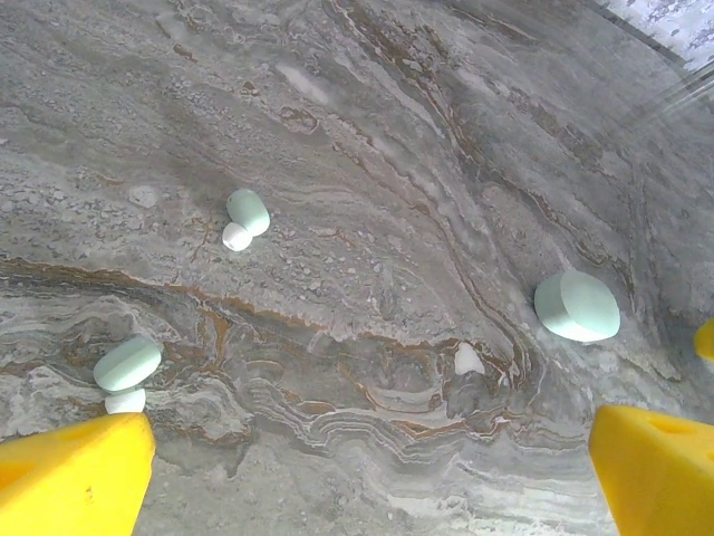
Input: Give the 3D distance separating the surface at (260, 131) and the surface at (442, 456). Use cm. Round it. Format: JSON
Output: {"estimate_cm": 19}
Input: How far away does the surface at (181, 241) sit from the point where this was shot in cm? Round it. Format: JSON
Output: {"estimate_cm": 18}
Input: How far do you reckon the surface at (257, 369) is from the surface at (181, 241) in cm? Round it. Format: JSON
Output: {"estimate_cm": 6}
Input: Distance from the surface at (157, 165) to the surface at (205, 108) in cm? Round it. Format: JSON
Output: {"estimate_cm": 4}
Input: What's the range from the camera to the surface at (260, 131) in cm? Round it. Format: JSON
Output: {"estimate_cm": 22}
